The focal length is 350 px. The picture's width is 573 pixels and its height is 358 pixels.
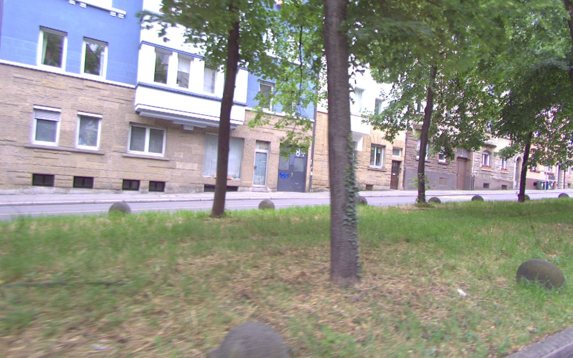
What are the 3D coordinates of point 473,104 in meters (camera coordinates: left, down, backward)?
(-6.97, -2.69, -12.93)

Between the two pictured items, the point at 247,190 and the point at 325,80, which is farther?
the point at 247,190

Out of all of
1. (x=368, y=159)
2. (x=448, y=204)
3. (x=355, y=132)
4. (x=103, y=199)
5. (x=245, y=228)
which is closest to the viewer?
(x=245, y=228)

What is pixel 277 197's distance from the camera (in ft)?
56.5

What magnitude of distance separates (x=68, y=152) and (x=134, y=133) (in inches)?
117

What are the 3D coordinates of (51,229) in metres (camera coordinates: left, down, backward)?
(3.40, 0.70, -4.96)

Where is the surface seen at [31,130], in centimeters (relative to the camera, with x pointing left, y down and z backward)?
(1090, -199, -1457)

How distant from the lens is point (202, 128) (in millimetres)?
18213

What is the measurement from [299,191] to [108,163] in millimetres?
10050

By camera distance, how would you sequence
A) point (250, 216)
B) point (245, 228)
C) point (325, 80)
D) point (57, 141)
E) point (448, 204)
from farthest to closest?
point (57, 141) > point (448, 204) > point (250, 216) > point (245, 228) > point (325, 80)

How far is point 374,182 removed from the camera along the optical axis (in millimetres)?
25041

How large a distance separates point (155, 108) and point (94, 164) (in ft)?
12.1

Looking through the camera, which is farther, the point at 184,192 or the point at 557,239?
the point at 184,192

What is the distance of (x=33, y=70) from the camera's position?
1437cm

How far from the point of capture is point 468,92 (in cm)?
1160

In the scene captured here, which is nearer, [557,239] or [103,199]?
[557,239]

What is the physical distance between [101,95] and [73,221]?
1137 cm

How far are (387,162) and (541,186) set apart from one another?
19.6 meters

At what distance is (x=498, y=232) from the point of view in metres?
6.43

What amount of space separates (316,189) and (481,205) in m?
11.3

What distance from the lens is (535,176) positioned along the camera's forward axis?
37.2 m

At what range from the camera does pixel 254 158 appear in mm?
20197

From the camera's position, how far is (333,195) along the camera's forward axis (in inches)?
153
